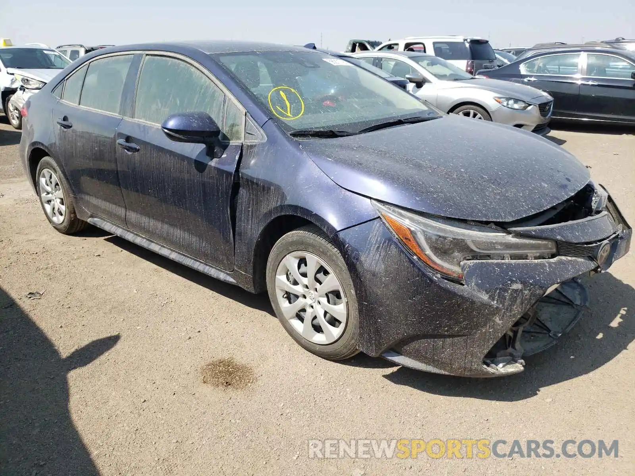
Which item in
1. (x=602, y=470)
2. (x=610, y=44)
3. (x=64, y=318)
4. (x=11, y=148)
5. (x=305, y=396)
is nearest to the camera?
(x=602, y=470)

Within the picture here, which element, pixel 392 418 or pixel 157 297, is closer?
pixel 392 418

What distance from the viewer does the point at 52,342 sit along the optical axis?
3486 mm

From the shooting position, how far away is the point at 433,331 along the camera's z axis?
267 cm

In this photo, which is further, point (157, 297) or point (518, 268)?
point (157, 297)

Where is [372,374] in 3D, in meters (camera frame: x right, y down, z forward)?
(0.30, 0.75, 3.10)

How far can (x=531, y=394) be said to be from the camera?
2.87 m

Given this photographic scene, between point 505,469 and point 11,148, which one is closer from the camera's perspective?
point 505,469

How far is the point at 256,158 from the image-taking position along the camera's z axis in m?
3.25

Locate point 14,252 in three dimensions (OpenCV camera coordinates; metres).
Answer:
(-2.64, 0.13, 4.88)

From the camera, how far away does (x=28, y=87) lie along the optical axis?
6.31 metres

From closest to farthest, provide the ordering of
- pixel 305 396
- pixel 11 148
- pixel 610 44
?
pixel 305 396 → pixel 11 148 → pixel 610 44

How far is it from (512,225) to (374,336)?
87cm

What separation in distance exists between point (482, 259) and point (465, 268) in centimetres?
10

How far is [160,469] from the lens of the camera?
2.46 m

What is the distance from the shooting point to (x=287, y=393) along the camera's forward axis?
2.96m

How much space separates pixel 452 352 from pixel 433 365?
0.13 meters

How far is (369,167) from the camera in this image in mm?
2891

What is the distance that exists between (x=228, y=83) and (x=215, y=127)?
31 centimetres

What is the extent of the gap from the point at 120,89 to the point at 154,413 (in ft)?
8.26

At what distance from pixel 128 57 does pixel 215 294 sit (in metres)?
1.92

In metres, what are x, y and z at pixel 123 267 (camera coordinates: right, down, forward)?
(-1.58, 0.24, 4.57)

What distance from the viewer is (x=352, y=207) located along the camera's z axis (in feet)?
9.20
